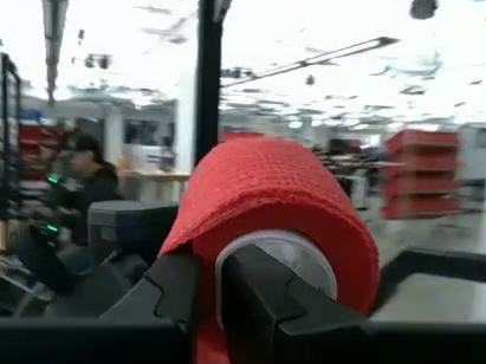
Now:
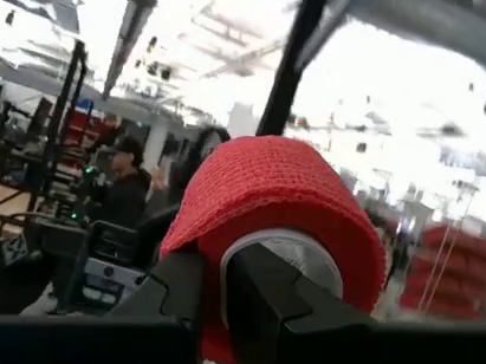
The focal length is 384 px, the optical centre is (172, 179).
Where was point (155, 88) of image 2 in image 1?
[98, 79]
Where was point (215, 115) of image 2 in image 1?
[164, 89]
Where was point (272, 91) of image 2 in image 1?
[199, 51]
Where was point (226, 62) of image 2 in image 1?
[158, 34]
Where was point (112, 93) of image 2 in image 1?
[57, 97]
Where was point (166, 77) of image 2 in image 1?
[104, 66]
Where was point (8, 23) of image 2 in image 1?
out of view
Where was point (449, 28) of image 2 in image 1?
out of view
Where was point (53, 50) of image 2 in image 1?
out of view
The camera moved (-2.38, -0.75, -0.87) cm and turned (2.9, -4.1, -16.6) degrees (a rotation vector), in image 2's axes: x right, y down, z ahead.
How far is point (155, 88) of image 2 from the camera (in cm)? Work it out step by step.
Same point in image 1: (98, 79)
Lens distortion: small
With the camera's turn undone = (98, 79) rotated by (-2.9, 4.1, 16.6) degrees = (155, 87)
Disparity in y = 87 - 88 = -1 px, too small to triangulate
Depth by eye ≈ 384.7 cm
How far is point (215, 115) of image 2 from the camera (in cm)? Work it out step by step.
Same point in image 1: (164, 89)
Lens distortion: small
With the camera's turn undone = (164, 89) rotated by (-2.9, 4.1, 16.6) degrees = (214, 114)
Disparity in x = 214 - 215 = -1 px, too small to triangulate
Depth by eye ≈ 378.8 cm
